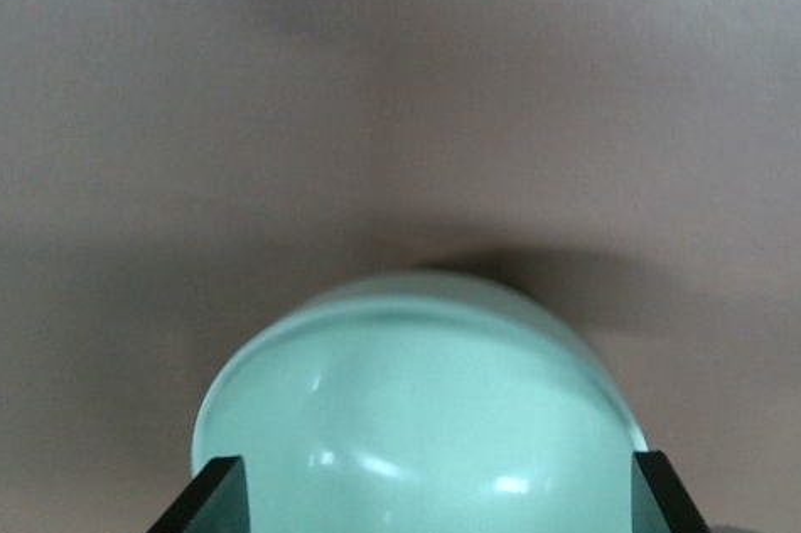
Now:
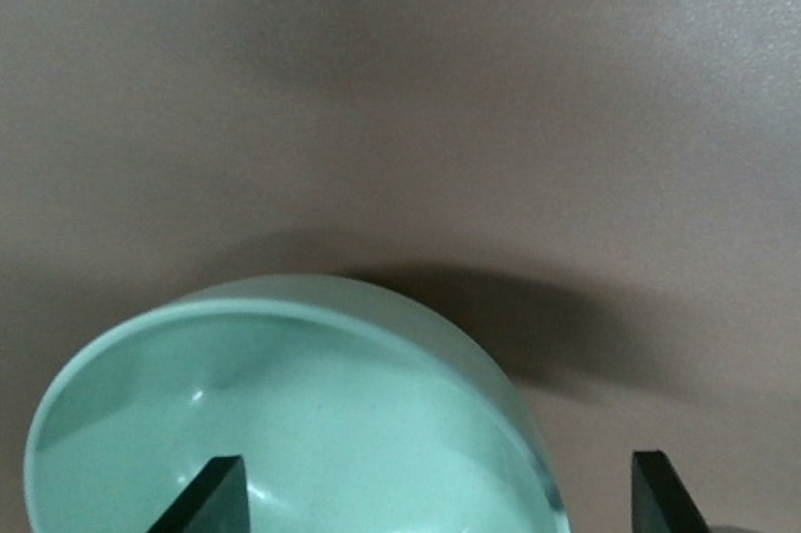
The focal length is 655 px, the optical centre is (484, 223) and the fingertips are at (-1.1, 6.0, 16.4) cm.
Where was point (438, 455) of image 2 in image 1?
[524, 407]
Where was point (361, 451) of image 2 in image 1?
[454, 409]
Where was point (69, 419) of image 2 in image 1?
[214, 420]
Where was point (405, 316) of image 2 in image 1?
[475, 293]
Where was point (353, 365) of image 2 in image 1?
[437, 340]
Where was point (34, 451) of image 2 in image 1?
[198, 450]
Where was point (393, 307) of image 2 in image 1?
[464, 288]
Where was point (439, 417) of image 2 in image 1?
[518, 369]
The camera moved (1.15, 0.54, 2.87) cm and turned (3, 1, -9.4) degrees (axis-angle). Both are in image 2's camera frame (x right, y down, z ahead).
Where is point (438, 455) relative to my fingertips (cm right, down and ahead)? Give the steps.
Same point in image 1: (524, 407)
Lens distortion: small
With the camera's turn undone = (524, 407) rotated by (-3, -1, 9.4) degrees = (479, 448)
Shift in x = 479 − 438 = 41 px
Pixels from centre = 479 − 484 = -5 px
Depth = (focal length × move right − pixels from centre × move ahead) ÷ shift = (655 × 1.15 − (-5) × 2.87) ÷ 41 = (753.25 − (-14.35)) ÷ 41 = 767.6 ÷ 41 = 18.7 cm
Right of the camera = (x − centre x) × depth ÷ focal length = (438 − 484) × 18.7 ÷ 655 = -1.3 cm
Down from the camera = (y − centre y) × depth ÷ focal length = (455 − 223) × 18.7 ÷ 655 = 6.6 cm
From the fingertips = (right, down, depth) − fingertips = (-1.3, 6.6, 18.7) − (-1.1, 6.0, 16.4) = (-0.2, 0.6, 2.3) cm
Would the fingertips close on that exact spot? no
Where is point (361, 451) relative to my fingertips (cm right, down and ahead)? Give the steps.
Same point in image 1: (454, 409)
Lens distortion: small
With the camera's turn undone = (454, 409) rotated by (-3, -1, 9.4) degrees = (409, 438)
Shift in x = 409 − 361 = 48 px
Pixels from centre = 409 − 484 = -75 px
Depth = (focal length × move right − pixels from centre × move ahead) ÷ shift = (655 × 1.15 − (-75) × 2.87) ÷ 48 = (753.25 − (-215.25)) ÷ 48 = 968.5 ÷ 48 = 20.2 cm
Right of the camera = (x − centre x) × depth ÷ focal length = (361 − 484) × 20.2 ÷ 655 = -3.8 cm
Down from the camera = (y − centre y) × depth ÷ focal length = (451 − 223) × 20.2 ÷ 655 = 7.0 cm
From the fingertips = (right, down, depth) − fingertips = (-3.8, 7.0, 20.2) − (-1.1, 6.0, 16.4) = (-2.7, 1.0, 3.8) cm
Would the fingertips close on that exact spot? no
